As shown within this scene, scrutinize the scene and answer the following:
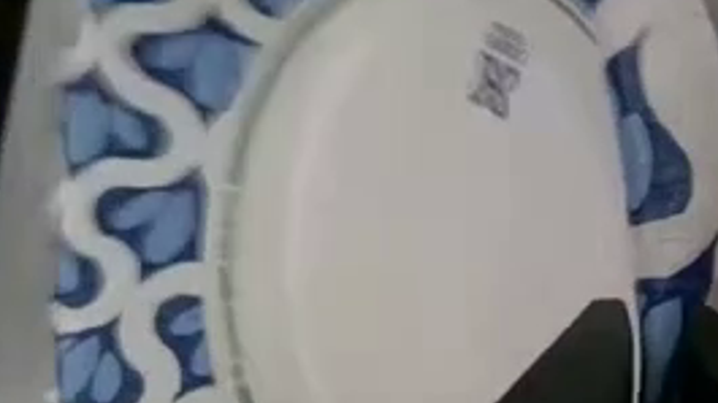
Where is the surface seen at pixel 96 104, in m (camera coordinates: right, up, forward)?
(-0.049, 0.019, 0.183)

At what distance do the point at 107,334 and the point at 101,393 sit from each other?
11 millimetres

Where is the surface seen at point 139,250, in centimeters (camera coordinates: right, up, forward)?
(-4.2, -1.0, 18.7)

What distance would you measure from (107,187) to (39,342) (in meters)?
0.15

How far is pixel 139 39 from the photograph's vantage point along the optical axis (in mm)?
180

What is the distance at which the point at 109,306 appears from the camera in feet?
0.61

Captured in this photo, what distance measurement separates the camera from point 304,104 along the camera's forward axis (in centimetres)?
18.3

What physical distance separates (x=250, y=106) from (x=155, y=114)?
0.059 feet

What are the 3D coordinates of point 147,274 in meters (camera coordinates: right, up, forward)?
(-0.040, -0.014, 0.187)

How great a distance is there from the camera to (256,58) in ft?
0.59

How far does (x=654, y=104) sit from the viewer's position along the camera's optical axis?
0.10 meters

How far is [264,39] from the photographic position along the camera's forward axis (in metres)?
0.18

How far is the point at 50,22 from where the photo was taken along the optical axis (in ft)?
1.06

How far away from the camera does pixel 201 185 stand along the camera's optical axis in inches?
7.46

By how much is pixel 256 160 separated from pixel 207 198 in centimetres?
1.2

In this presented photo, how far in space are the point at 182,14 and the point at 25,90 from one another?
16.8 cm

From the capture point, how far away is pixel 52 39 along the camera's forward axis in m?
0.32
